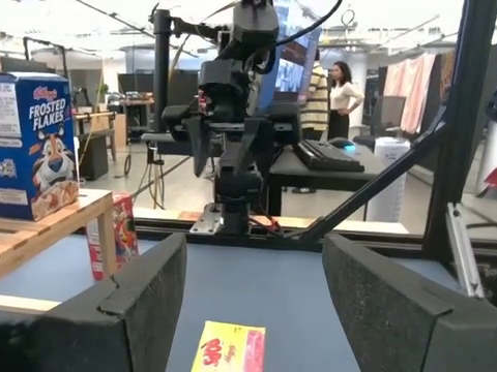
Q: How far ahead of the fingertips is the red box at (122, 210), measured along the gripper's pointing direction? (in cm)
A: around 38.2 centimetres
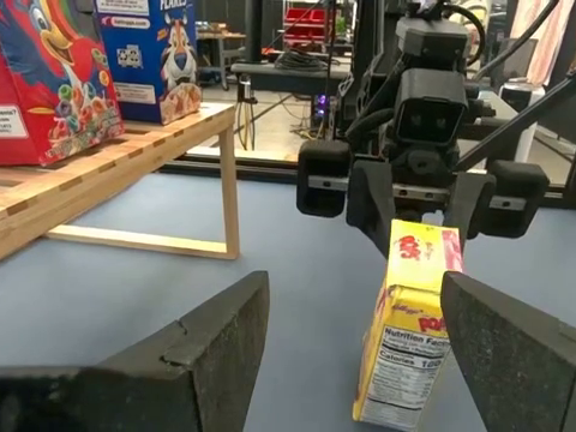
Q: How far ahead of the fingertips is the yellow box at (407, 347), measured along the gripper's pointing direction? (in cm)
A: around 6.7 centimetres
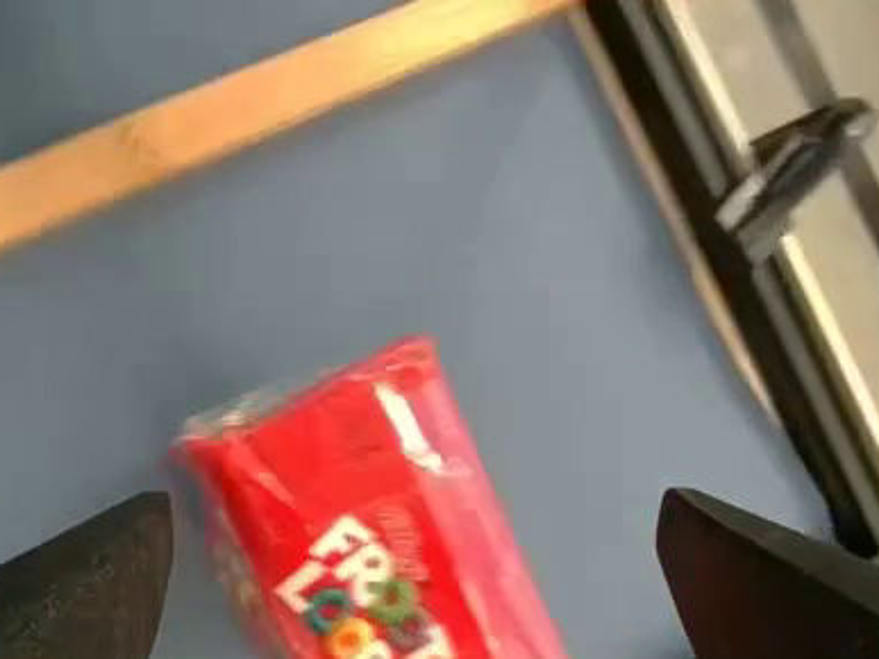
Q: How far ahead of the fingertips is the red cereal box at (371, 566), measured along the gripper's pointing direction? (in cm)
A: around 1.3 centimetres
